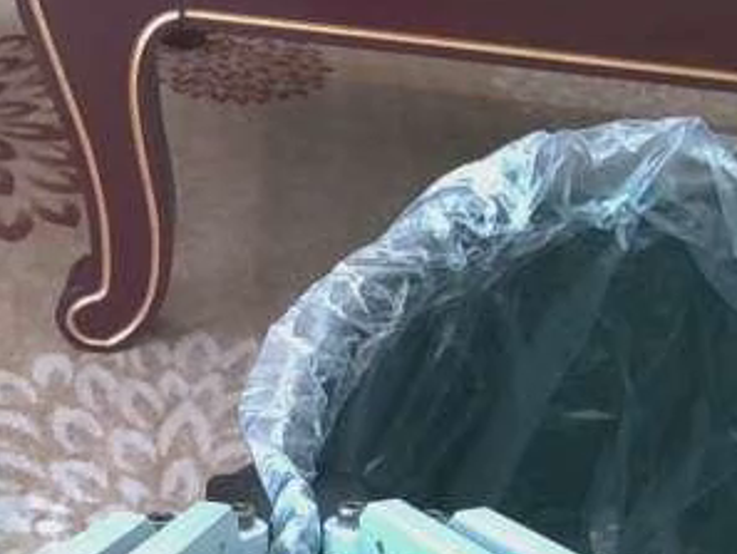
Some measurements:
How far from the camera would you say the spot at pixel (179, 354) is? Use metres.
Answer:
0.856 metres
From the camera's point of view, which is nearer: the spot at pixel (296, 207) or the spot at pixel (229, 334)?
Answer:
the spot at pixel (229, 334)
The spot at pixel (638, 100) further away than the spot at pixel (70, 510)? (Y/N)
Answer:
Y
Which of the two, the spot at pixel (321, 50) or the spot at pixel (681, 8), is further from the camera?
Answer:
the spot at pixel (321, 50)
